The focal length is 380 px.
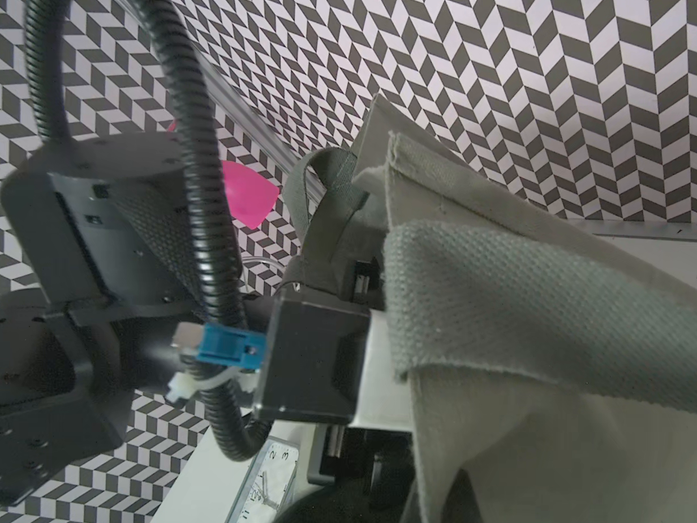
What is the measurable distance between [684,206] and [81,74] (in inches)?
33.84

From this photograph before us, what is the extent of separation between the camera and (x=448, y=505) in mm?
68

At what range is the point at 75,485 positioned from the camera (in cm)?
72.6

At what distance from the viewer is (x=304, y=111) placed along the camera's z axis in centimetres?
66.5

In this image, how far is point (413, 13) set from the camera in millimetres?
395

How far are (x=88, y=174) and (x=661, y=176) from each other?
18.70 inches

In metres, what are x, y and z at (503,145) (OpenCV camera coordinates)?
(0.197, -0.135, 0.456)

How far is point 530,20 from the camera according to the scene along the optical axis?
0.329m

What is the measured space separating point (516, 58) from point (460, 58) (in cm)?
6.2

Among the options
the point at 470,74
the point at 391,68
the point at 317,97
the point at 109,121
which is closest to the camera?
the point at 470,74

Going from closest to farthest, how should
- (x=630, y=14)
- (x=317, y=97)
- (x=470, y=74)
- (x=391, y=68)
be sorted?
(x=630, y=14) → (x=470, y=74) → (x=391, y=68) → (x=317, y=97)

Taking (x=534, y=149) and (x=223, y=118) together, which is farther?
(x=223, y=118)

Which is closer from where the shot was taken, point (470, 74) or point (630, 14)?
point (630, 14)

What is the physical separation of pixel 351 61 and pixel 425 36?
0.409ft

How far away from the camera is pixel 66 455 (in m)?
0.187

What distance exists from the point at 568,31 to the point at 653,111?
10.7 cm

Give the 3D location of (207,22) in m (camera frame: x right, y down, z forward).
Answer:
(-0.208, -0.339, 0.629)

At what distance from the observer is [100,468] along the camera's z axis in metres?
0.745

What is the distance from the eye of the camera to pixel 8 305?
0.623ft

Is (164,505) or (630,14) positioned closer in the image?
(630,14)

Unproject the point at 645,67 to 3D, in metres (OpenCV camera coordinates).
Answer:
(0.256, -0.157, 0.297)

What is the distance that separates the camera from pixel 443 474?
6.9cm

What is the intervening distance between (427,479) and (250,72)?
702 millimetres
